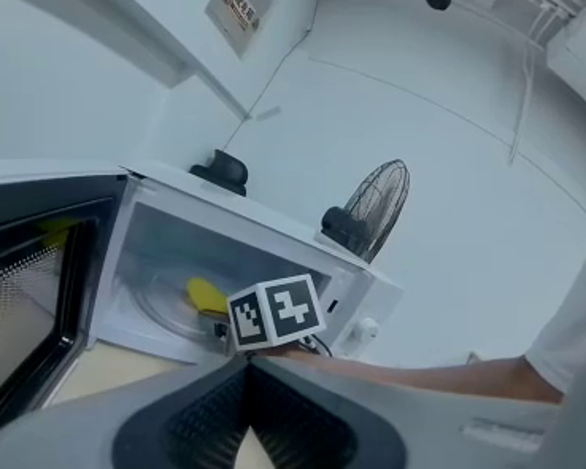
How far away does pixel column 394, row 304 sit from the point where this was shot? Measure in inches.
14.9 in
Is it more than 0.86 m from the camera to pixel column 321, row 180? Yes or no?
yes
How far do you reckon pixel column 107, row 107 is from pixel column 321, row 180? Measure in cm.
129.9 cm
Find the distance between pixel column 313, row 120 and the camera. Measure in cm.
161.8 cm
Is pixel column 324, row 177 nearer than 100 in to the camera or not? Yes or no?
yes
